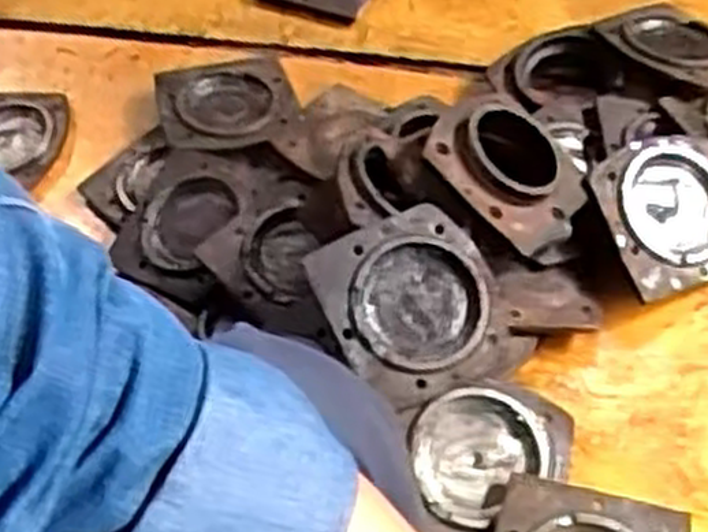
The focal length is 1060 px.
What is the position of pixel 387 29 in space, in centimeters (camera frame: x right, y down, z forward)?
(5.1, -36.2, 163.2)

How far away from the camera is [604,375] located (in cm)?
106.6

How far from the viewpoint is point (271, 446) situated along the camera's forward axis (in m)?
0.348

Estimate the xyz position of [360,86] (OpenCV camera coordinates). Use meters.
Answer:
(0.009, -0.255, 1.517)

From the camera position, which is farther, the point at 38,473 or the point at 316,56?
the point at 316,56

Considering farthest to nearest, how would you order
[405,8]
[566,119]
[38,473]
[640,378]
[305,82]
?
1. [405,8]
2. [305,82]
3. [566,119]
4. [640,378]
5. [38,473]

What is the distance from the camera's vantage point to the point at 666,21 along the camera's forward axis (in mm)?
1539

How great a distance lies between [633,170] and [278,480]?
0.903 meters

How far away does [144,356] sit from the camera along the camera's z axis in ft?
1.096

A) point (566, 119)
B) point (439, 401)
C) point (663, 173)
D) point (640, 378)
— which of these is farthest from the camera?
point (566, 119)

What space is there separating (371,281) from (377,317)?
0.039m

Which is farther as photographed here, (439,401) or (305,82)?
(305,82)

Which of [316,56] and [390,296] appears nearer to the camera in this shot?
[390,296]

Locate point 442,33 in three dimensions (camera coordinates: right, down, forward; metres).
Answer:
(0.129, -0.340, 1.563)

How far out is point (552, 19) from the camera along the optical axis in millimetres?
1745

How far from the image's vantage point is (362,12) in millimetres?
1669

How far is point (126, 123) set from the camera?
1473 millimetres

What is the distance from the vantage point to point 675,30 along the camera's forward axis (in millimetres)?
1503

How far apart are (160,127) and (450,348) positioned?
23.97 inches

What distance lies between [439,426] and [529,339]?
0.171 m

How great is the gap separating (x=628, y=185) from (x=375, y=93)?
0.468m

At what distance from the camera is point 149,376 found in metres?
0.332

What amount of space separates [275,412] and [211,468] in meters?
0.036
